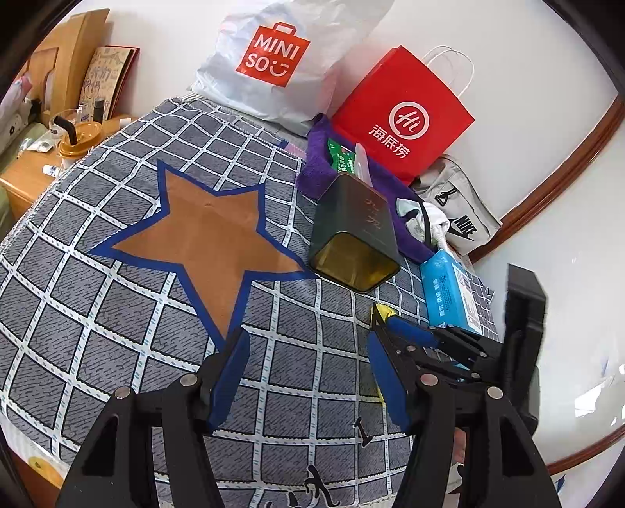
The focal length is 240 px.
how far away is point (326,322) from point (360,445)
Answer in cm. Use a full sentence.
Answer: The 3D distance between point (360,445) and point (326,322) comes to 11.9cm.
how much behind point (423,399) is point (326,322)
Answer in cm. Use a full sentence.
Answer: Point (326,322) is farther from the camera than point (423,399) by 15.0cm.
quick check: point (112,337) or point (461,142) closer to cam? Use a full sentence.
Answer: For point (112,337) versus point (461,142), closer to the camera is point (112,337).
What's the distance to point (360,445) from the camera position? Answer in cm. Use a full sentence.
Answer: Point (360,445) has a depth from the camera of 16.3cm.
the camera and point (261,104) more than 60cm apart?
Answer: No.
Given 2cm, is point (423,448) nearer the camera than that?
Answer: No.
Point (423,448) from point (112,337), distance? Answer in cm. Use a full sentence.
Answer: Between point (423,448) and point (112,337), the distance is 16.6cm.
